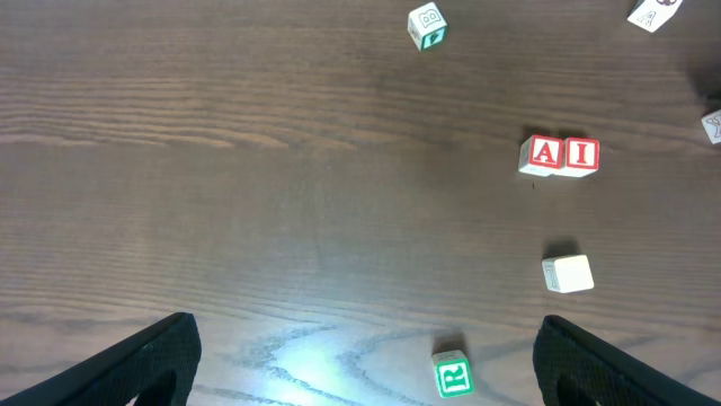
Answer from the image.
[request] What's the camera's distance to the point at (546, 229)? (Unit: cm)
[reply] 36.4
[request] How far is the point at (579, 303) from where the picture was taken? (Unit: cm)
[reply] 35.2
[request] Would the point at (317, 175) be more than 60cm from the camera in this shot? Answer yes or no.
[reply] no
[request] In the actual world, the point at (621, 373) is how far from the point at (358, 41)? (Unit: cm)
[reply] 40.6
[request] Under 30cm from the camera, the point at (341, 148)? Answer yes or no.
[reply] no
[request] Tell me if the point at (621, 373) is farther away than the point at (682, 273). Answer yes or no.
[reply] no
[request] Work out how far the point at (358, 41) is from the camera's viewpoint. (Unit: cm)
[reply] 40.7
